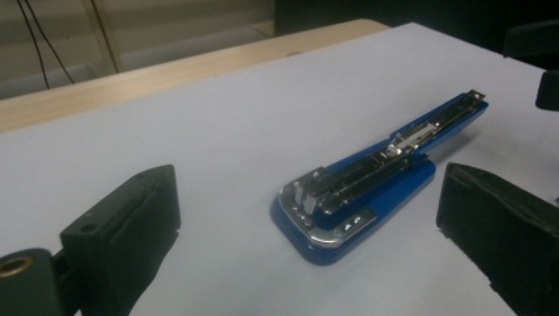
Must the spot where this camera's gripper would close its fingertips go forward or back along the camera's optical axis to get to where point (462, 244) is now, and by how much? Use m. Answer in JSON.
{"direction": "back", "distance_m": 0.032}

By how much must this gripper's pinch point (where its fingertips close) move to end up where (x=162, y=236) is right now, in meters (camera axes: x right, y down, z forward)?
(-0.042, 0.014, -0.035)

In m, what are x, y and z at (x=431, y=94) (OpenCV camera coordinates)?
(0.175, -0.074, 0.329)

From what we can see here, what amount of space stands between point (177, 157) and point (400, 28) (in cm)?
43.7

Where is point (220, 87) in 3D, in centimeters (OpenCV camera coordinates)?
(-6.3, -7.6, 30.7)

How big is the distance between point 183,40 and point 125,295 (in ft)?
5.026

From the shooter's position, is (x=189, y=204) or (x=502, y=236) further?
(x=189, y=204)

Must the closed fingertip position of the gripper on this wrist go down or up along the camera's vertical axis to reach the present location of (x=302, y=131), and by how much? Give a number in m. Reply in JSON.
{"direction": "up", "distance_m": 0.033}

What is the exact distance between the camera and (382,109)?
299 millimetres

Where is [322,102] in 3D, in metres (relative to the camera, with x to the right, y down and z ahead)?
(0.045, -0.059, 0.302)

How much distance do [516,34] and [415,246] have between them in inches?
6.58

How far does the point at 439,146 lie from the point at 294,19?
1085 mm

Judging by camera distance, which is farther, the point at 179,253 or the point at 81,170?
the point at 81,170

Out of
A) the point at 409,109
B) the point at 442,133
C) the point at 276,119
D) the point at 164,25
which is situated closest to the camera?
the point at 442,133

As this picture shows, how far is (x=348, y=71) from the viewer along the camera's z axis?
355mm

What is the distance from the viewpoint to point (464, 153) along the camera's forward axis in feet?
0.839

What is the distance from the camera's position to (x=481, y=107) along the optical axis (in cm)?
25.1

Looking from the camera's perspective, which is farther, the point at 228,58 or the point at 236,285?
the point at 228,58

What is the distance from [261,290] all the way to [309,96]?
208 mm

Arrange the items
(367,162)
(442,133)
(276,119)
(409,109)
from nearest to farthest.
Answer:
(367,162)
(442,133)
(276,119)
(409,109)

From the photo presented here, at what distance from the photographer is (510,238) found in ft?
0.219

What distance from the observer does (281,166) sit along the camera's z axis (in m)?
0.229

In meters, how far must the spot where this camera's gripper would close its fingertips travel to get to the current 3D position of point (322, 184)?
0.059

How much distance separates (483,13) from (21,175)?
2.626ft

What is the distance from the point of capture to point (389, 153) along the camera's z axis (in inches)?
7.94

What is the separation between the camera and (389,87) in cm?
33.2

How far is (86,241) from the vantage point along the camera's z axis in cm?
5.7
